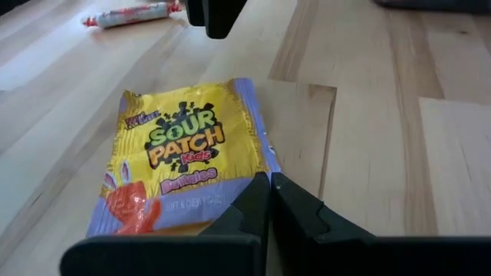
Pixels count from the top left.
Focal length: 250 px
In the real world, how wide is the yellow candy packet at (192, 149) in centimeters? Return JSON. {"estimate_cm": 7.6}
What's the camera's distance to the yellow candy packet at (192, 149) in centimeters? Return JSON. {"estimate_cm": 11.5}
